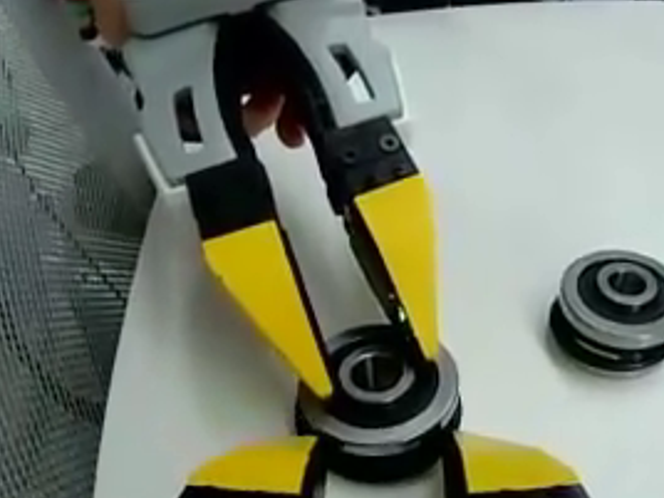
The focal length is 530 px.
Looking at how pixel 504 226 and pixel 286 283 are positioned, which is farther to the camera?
pixel 504 226

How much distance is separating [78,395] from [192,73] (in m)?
0.126

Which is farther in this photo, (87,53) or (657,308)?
(87,53)

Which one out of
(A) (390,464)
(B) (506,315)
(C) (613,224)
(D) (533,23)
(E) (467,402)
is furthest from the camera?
(D) (533,23)

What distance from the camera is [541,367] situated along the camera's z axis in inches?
5.79

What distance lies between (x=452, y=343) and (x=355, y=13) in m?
0.111

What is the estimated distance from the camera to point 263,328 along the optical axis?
5.14 inches

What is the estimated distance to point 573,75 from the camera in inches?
13.63

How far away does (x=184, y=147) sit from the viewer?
14.6 cm

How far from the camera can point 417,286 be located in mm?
134

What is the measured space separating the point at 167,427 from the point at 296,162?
17.1 cm

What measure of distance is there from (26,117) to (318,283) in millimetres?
161

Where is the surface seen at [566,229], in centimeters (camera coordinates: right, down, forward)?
(9.6, -0.7, 20.1)

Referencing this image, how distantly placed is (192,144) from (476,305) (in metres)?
0.106

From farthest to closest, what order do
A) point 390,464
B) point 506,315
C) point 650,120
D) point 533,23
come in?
point 533,23 → point 650,120 → point 506,315 → point 390,464

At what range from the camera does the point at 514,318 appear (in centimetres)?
16.6

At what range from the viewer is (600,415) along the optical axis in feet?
0.422

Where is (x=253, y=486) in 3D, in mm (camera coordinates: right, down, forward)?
(-15, 45, 91)

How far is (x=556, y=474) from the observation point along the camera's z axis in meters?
0.091

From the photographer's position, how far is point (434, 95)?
33.7 centimetres

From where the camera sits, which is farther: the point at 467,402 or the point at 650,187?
the point at 650,187

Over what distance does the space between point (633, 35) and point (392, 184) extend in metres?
0.452

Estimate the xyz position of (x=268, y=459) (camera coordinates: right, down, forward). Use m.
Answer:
(-0.013, 0.043, 0.100)
